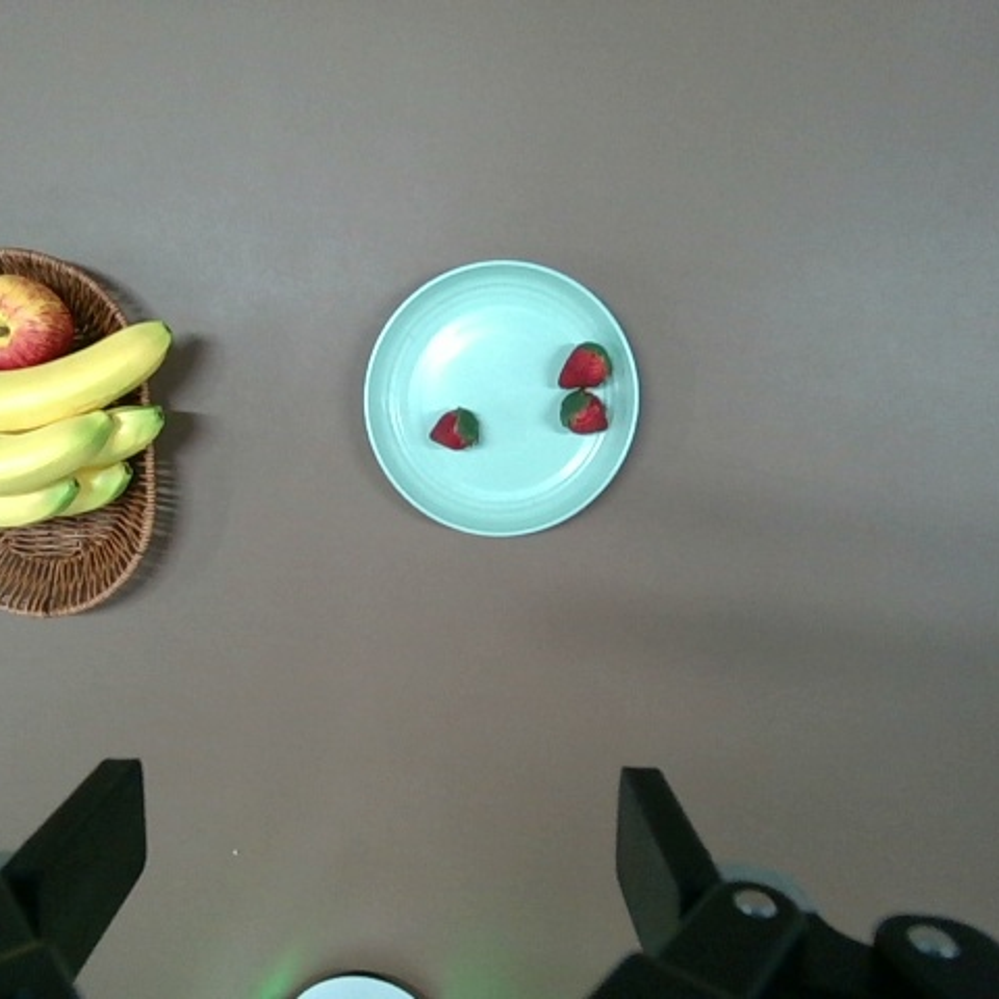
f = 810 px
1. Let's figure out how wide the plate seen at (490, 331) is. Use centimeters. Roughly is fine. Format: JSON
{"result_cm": 20}
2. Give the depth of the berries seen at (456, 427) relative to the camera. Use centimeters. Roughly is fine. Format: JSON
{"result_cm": 58}
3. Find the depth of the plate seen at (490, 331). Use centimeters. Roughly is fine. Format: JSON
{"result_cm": 60}
